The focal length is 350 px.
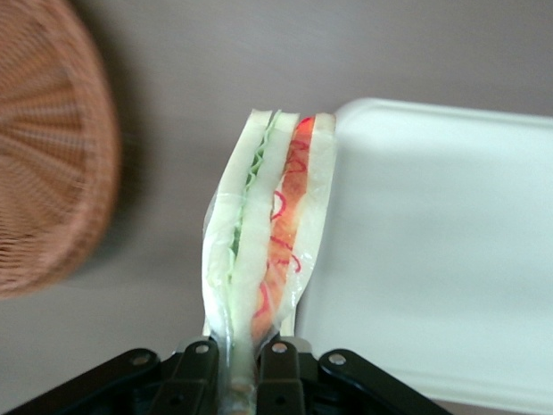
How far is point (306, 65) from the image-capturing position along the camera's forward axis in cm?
25.9

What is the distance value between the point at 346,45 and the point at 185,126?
0.452 ft

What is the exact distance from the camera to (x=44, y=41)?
256 mm

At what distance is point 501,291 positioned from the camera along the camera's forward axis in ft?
0.981

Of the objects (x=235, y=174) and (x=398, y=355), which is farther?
(x=398, y=355)

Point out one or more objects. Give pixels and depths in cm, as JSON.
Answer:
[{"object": "brown wicker basket", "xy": [37, 161], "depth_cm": 29.3}, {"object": "sandwich", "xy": [267, 224], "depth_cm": 13.5}, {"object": "cream tray", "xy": [444, 250], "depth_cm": 29.3}]

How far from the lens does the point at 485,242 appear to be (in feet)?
0.941

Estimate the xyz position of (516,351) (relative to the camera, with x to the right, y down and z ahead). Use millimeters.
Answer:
(222, 132, 316)

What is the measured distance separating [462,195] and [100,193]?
0.276 metres

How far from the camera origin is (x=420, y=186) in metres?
0.278

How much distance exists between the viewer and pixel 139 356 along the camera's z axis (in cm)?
10.9

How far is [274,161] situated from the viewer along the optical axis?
15.0cm

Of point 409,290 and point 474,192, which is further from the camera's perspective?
point 409,290

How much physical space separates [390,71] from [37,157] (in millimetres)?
295

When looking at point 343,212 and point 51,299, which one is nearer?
point 343,212

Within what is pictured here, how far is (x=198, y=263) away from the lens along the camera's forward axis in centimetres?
32.0

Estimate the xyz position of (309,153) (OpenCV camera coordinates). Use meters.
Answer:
(0.014, -0.024, 0.154)

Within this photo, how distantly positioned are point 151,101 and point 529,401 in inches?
17.40
